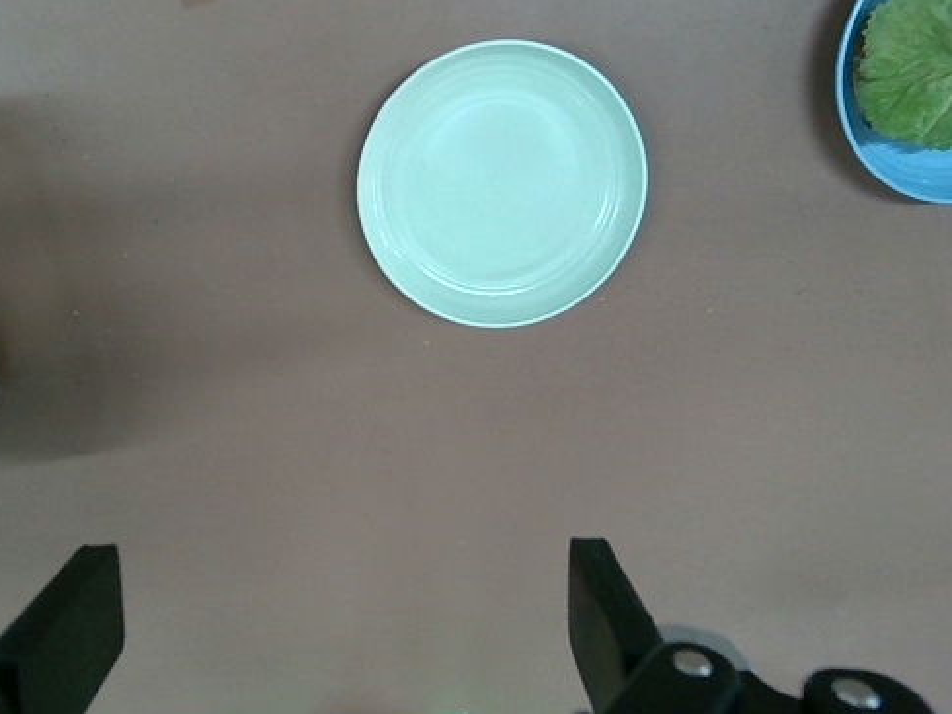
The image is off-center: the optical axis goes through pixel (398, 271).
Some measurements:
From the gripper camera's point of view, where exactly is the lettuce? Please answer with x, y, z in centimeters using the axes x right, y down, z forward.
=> (34.9, -13.3, 48.7)
